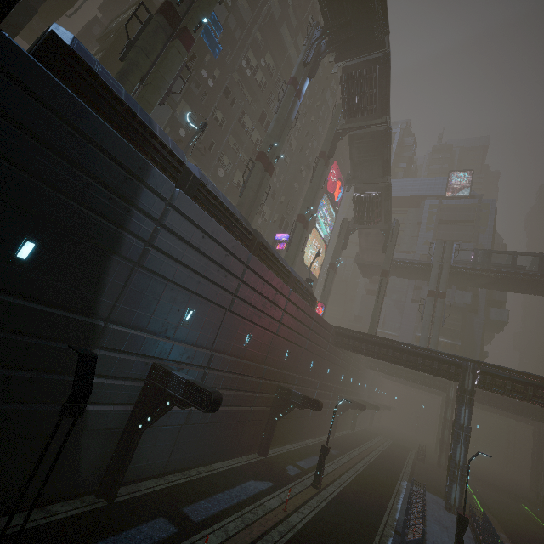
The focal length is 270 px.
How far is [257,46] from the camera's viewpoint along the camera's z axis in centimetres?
3072

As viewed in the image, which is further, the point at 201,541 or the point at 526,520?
the point at 526,520

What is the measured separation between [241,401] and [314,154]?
3761 centimetres

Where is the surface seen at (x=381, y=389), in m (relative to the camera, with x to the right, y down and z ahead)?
(27.31, 29.43, 68.00)

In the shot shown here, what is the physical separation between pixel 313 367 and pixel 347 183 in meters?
25.2

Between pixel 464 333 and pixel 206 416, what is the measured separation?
4753 cm

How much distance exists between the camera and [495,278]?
37.4 meters

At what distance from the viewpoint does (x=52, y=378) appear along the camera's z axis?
27.8 ft

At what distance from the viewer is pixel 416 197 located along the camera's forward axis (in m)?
63.1

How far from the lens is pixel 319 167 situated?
3225 cm

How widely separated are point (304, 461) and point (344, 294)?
51.3 metres

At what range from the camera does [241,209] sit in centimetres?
2158

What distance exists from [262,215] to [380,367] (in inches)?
1258

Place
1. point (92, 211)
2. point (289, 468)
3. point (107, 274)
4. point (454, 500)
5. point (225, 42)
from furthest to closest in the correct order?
point (225, 42)
point (454, 500)
point (289, 468)
point (107, 274)
point (92, 211)

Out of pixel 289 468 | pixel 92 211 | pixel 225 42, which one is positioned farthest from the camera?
pixel 225 42

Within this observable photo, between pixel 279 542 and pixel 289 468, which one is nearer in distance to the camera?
pixel 279 542

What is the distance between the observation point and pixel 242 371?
16.9 meters

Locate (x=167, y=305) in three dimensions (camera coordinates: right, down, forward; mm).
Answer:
(-4604, 1473, 11930)

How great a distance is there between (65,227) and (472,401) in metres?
30.9

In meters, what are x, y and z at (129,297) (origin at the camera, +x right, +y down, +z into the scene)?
(-5.47, 0.96, 10.45)

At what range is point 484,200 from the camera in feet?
176

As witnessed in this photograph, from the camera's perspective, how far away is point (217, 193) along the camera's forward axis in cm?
1434
